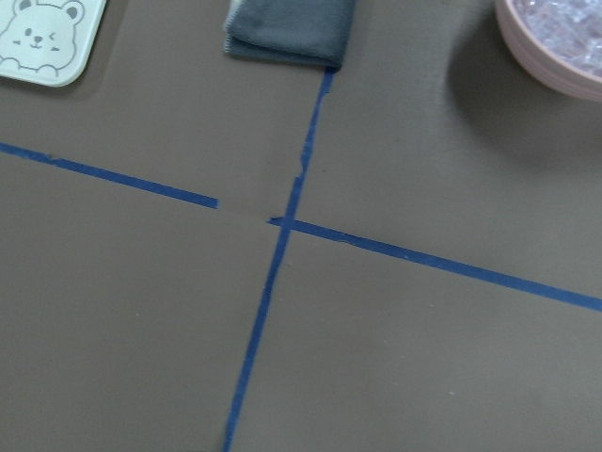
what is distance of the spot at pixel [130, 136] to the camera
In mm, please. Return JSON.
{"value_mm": 451}
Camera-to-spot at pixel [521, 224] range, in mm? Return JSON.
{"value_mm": 379}
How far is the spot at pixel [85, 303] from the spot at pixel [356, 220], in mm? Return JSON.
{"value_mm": 280}
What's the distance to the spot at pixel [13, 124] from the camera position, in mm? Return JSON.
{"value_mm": 474}
